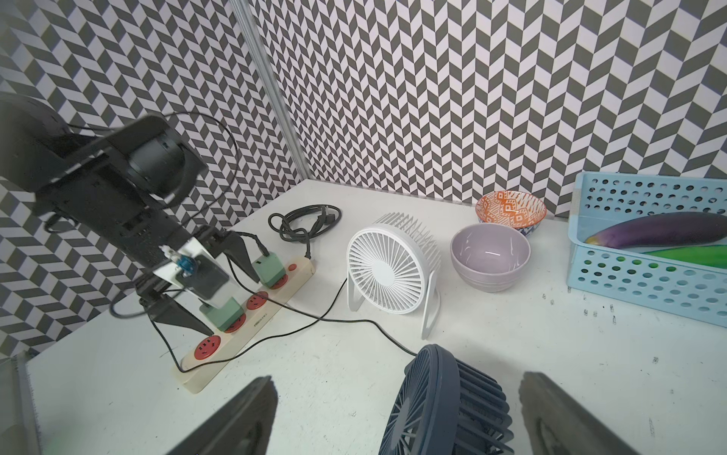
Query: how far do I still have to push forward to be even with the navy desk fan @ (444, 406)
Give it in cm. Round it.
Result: approx. 4 centimeters
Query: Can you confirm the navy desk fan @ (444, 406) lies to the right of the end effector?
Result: yes
